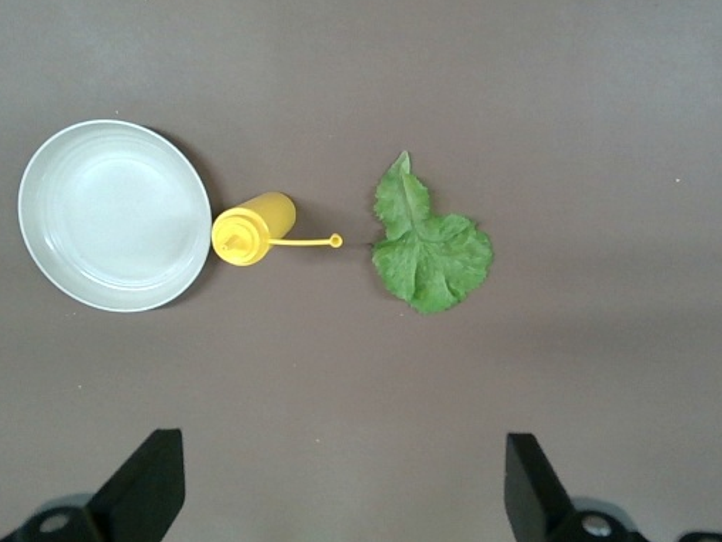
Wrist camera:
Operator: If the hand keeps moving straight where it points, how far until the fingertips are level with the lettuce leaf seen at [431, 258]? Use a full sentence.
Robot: The gripper's remaining advance to be level with the lettuce leaf seen at [431, 258] is 417 mm.
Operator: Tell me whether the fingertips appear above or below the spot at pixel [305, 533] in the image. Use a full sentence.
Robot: In the image, the fingertips are above the spot at pixel [305, 533].
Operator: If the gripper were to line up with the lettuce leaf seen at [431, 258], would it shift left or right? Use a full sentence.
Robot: To line up with the lettuce leaf seen at [431, 258], the gripper must shift right.
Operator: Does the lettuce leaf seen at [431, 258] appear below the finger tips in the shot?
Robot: No.
